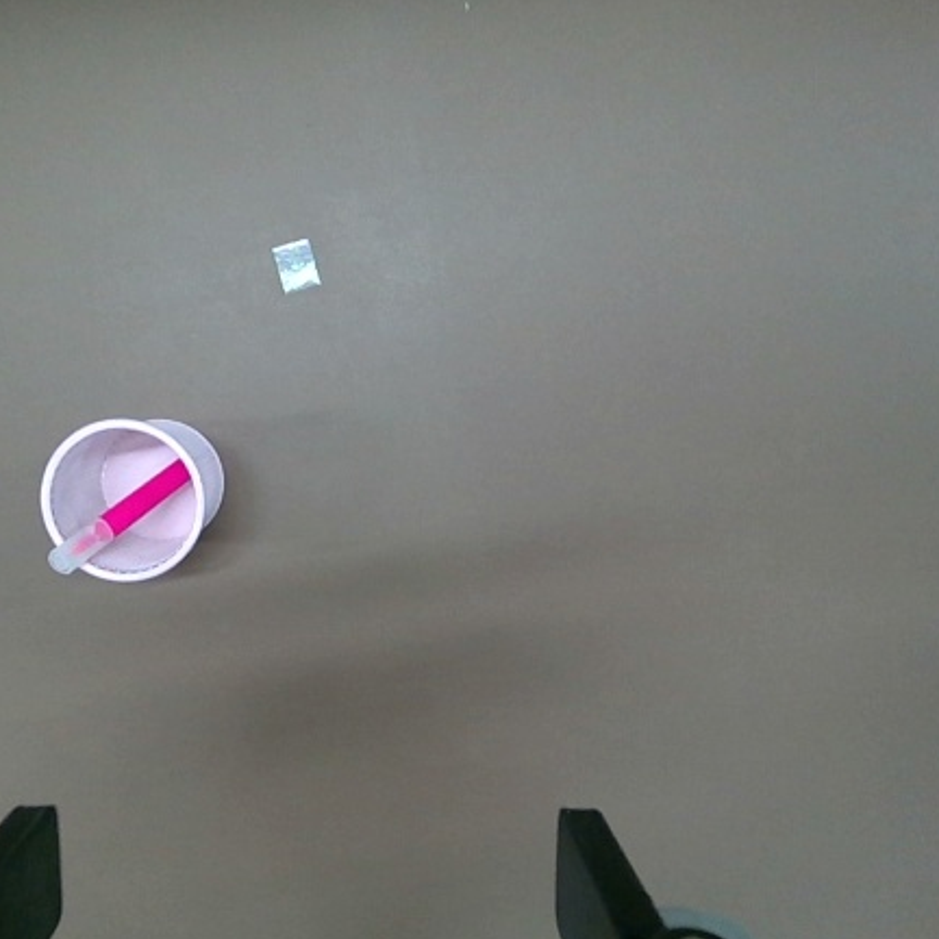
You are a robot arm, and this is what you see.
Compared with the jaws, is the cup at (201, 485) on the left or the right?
Left.
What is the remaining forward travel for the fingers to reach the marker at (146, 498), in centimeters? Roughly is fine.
Approximately 33cm.
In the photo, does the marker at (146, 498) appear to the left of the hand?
Yes.
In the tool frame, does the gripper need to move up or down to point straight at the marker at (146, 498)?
Up.
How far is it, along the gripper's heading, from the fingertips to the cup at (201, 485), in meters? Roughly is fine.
Approximately 0.31m.
